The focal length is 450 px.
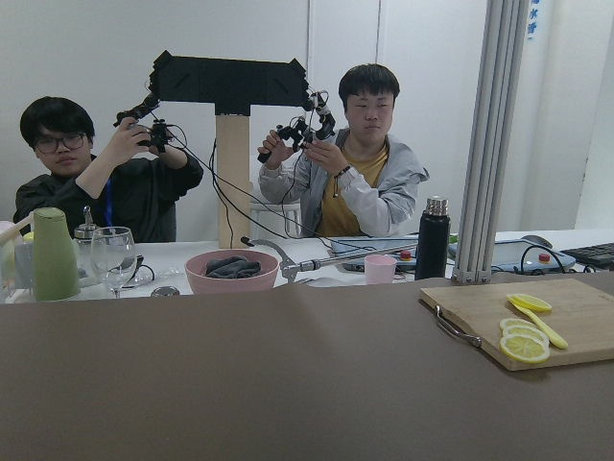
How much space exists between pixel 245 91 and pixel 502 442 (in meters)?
1.085

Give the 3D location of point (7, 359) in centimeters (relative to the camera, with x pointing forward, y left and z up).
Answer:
(54.4, 36.8, -15.5)

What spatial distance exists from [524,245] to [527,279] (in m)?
0.583

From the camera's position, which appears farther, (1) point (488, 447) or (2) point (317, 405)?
(2) point (317, 405)

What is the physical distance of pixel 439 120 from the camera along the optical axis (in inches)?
112.50

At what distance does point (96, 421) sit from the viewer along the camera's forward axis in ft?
1.457

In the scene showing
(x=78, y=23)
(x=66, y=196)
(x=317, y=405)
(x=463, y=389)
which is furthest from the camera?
(x=78, y=23)

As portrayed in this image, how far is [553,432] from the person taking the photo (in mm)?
452

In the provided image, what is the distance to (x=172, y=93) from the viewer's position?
4.018 feet

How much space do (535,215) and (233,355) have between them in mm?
2597

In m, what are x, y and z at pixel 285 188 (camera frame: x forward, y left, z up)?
(1.638, 0.081, 0.163)

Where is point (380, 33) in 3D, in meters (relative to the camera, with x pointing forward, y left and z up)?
(2.619, -0.428, 1.173)

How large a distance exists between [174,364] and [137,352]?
0.059m

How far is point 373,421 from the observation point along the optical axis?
46.1 cm

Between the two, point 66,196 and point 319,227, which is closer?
point 66,196

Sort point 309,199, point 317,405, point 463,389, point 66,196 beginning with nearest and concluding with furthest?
point 317,405, point 463,389, point 66,196, point 309,199

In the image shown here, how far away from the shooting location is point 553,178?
2570 millimetres

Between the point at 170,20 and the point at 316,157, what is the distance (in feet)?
4.688

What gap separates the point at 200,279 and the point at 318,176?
0.948m

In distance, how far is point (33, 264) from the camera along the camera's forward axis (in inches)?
29.57

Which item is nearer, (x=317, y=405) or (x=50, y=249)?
(x=317, y=405)

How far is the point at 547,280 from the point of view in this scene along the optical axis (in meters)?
0.839

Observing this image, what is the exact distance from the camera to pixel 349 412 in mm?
473
